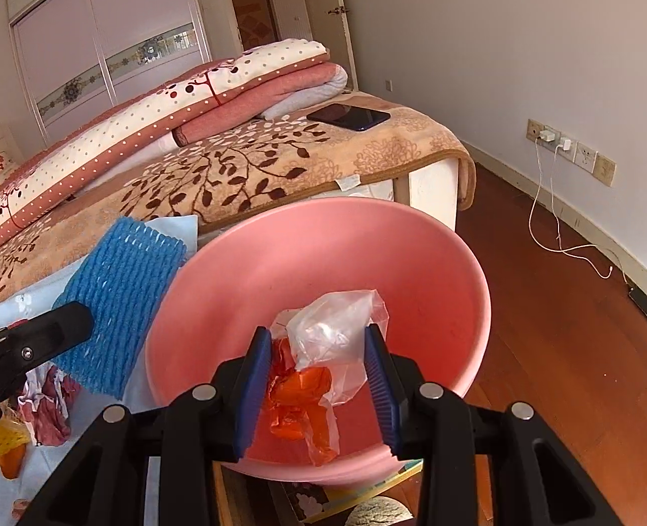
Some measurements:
So which is further, the spot at (360, 176) or the spot at (518, 125)?
the spot at (518, 125)
From the camera, how far is the spot at (536, 91)?
0.83 metres
Distance between the spot at (518, 125) and the spot at (536, 91) please
0.19 metres
How much distance separates the camera from the spot at (358, 134)?
0.43 metres
Range to the spot at (276, 404)?
0.12 metres
How far from the camera would you say the spot at (249, 265) is?
0.27 metres
Estimate the camera's range to the spot at (504, 61).
0.90 metres
